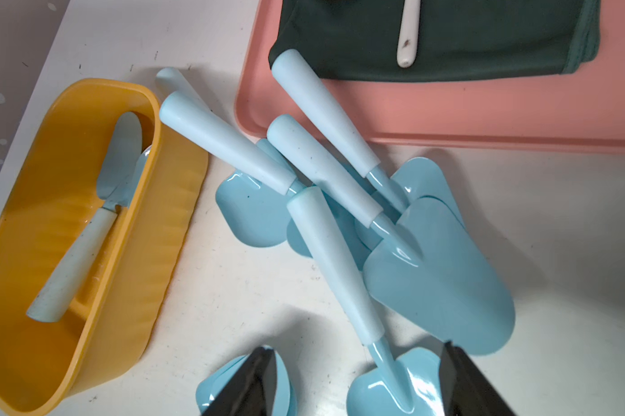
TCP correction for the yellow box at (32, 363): left 27.6 centimeters, down 15.2 centimeters
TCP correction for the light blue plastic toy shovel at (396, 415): right 2.6 centimeters, down 12.1 centimeters
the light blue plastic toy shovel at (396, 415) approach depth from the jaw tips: 5.1 centimeters
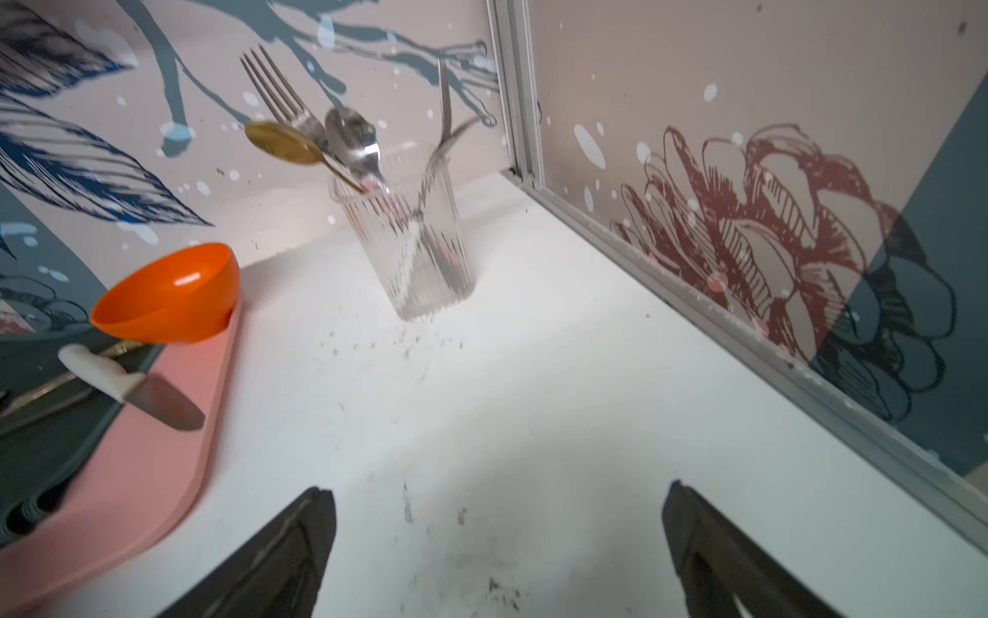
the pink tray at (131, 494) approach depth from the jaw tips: 8.7 centimeters
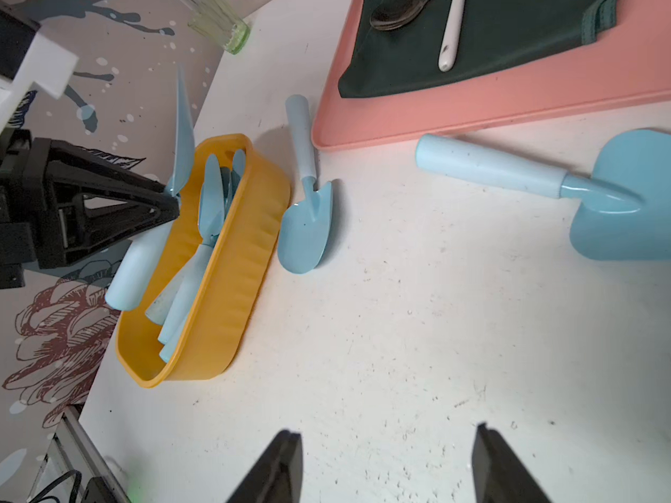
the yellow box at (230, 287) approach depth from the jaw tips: 22.4 centimeters
